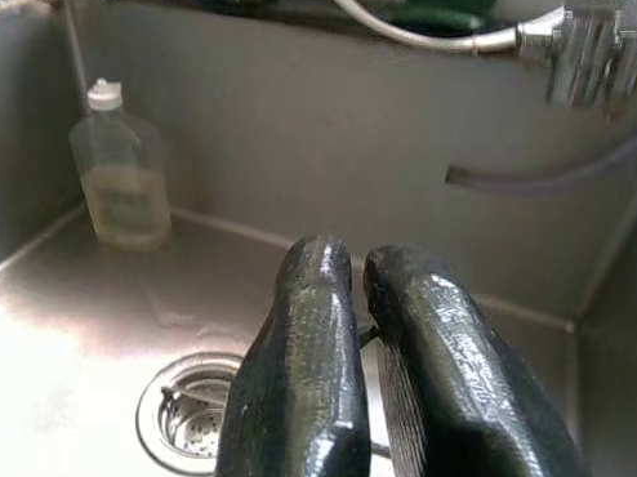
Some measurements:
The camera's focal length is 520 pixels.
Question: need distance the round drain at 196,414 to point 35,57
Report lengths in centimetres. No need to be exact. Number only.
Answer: 35

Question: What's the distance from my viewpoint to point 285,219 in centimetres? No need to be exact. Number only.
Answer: 53

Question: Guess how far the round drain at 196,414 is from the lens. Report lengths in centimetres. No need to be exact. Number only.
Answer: 39

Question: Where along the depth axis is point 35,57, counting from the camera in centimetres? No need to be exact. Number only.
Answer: 45

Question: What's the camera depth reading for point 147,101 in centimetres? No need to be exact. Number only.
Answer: 51

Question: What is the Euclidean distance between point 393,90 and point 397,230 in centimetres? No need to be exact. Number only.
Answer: 13

